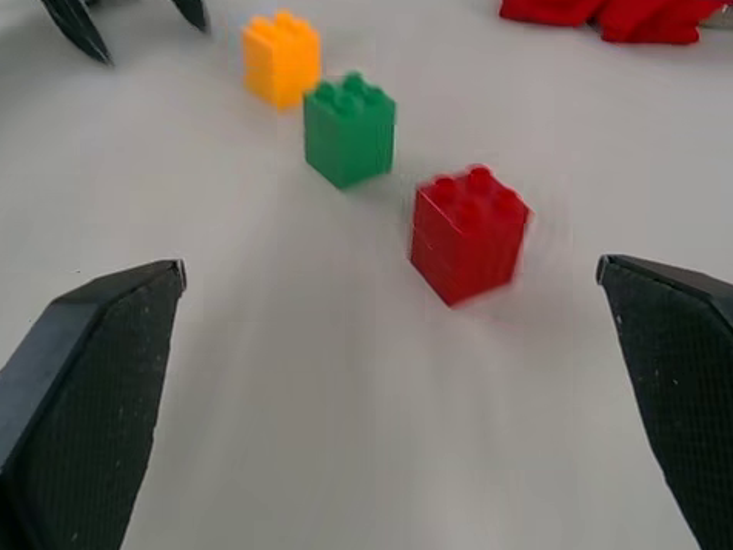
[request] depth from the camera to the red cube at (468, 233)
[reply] 20.2 cm
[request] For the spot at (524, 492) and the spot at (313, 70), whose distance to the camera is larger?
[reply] the spot at (313, 70)
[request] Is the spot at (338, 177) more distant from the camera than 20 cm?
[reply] yes
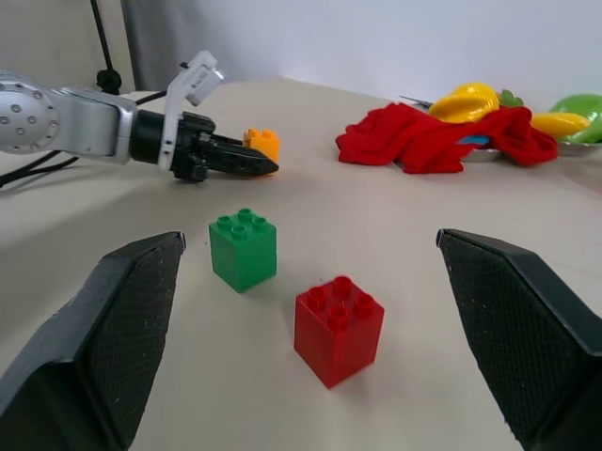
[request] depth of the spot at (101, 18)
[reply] 109.3 cm
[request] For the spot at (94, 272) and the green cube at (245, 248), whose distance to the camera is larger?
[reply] the green cube at (245, 248)
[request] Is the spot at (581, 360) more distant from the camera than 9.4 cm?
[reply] no
